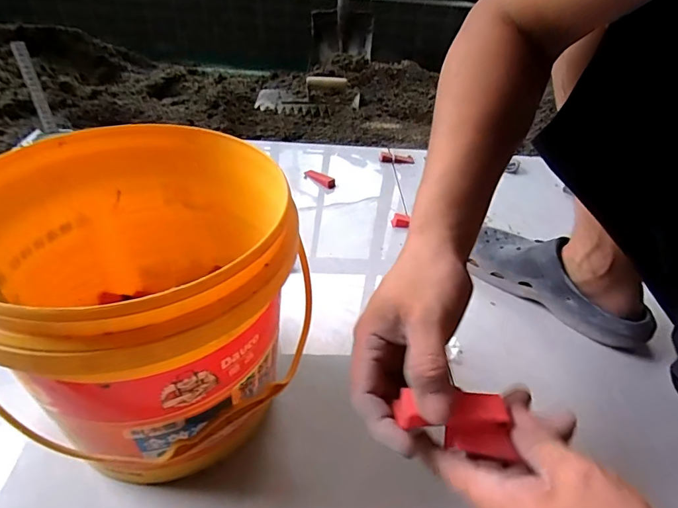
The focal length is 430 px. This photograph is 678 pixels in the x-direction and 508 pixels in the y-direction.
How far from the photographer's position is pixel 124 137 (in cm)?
39.9

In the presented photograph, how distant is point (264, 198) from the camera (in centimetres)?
39.6

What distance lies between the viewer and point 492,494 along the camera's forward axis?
9.41 inches

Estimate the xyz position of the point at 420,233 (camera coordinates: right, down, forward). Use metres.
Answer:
(0.058, -0.015, 0.306)

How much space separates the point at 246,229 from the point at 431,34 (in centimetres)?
159.4

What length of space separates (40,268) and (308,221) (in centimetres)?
204.8

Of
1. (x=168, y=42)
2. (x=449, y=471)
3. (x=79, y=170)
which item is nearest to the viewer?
(x=449, y=471)

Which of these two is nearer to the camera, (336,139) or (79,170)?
(79,170)

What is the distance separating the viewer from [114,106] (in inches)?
40.84

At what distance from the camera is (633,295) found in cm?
54.1

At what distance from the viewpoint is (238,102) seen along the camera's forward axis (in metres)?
1.154

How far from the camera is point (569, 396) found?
1.716 feet

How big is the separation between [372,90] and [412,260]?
104.3cm

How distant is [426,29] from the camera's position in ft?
5.465

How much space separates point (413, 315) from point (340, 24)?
4.789ft

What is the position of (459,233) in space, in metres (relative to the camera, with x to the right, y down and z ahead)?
(0.088, -0.015, 0.312)

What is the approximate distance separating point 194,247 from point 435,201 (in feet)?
0.953

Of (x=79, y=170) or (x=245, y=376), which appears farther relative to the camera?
(x=79, y=170)

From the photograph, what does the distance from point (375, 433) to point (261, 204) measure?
232mm

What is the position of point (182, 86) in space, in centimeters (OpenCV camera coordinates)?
(-47.0, -50.2, 127.3)

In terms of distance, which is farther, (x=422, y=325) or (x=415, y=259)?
(x=415, y=259)

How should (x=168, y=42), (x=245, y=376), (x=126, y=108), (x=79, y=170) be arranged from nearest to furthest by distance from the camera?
1. (x=245, y=376)
2. (x=79, y=170)
3. (x=126, y=108)
4. (x=168, y=42)

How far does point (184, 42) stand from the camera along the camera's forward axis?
151.4 centimetres
